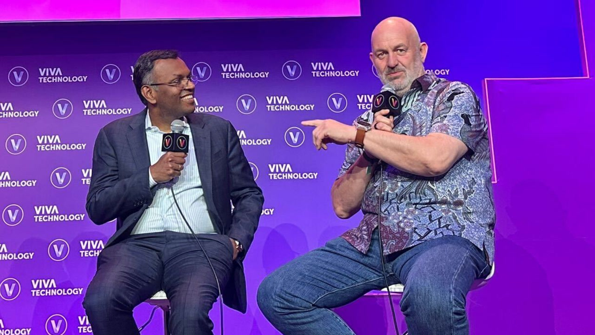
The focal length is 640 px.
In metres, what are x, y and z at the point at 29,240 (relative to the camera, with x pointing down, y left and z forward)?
(0.46, 1.68, 4.04)

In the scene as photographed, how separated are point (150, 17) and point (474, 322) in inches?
105

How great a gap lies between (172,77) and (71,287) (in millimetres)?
1709

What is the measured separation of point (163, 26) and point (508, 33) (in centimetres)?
227

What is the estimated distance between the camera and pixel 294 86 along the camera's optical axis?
4227 millimetres

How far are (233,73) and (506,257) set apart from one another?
6.83 ft

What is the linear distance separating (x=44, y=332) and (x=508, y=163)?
304 centimetres

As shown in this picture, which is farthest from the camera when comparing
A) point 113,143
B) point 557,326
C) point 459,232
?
point 557,326

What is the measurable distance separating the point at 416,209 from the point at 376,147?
311mm

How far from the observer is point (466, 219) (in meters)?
2.39

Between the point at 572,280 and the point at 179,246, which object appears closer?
the point at 179,246

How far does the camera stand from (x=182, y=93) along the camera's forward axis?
3.05 m

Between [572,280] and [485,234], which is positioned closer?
[485,234]

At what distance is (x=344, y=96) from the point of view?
421 cm

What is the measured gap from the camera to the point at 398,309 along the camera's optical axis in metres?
3.94

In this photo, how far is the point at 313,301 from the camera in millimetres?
2471

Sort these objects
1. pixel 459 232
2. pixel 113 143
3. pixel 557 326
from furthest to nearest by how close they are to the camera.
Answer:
pixel 557 326 > pixel 113 143 > pixel 459 232

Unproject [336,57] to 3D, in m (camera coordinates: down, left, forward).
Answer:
(-0.72, -0.26, 4.24)

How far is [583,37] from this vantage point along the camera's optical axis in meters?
4.20

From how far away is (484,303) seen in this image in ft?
12.7

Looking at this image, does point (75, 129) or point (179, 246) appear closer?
point (179, 246)

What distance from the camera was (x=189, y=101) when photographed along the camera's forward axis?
9.98ft

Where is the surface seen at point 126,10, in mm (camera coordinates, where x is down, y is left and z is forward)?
(-950, 1034, 3889)
